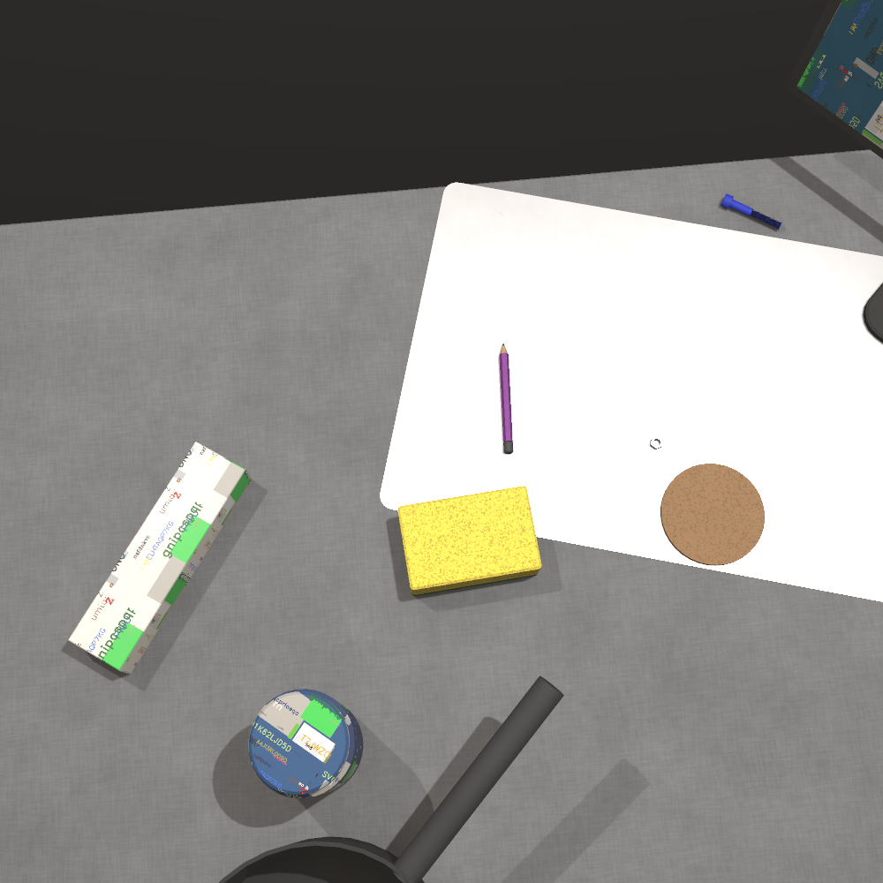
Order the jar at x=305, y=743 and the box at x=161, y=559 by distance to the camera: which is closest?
jar
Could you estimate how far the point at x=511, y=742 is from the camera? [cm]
82.9
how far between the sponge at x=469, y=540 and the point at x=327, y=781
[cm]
23.3
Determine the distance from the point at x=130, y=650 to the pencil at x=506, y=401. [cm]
37.8
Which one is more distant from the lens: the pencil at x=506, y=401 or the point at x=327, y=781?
pencil at x=506, y=401
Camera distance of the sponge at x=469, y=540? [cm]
96.6
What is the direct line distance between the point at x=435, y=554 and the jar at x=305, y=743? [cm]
19.8
